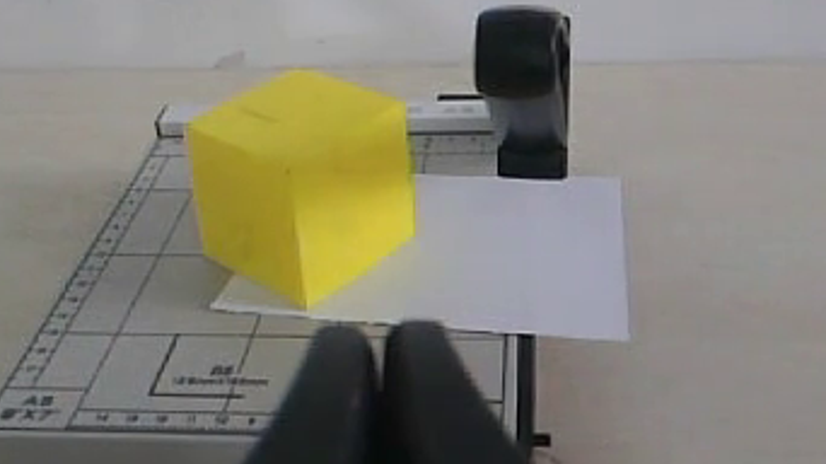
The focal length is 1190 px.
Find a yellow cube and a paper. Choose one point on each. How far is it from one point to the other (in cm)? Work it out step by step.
Yellow cube: at (298, 163), depth ≈ 40.9 cm
Paper: at (508, 254), depth ≈ 45.0 cm
Offset in the image plane ≈ 8.5 cm
Depth offset = 45.0 − 40.9 = 4.1 cm
Distance = √(offset in the image plane² + depth offset²) = √(8.5² + 4.1²) = 9.4 cm
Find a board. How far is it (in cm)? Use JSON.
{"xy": [141, 392], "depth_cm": 39.6}
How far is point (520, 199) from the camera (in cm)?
48.4
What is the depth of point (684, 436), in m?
0.41
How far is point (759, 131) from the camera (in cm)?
59.9
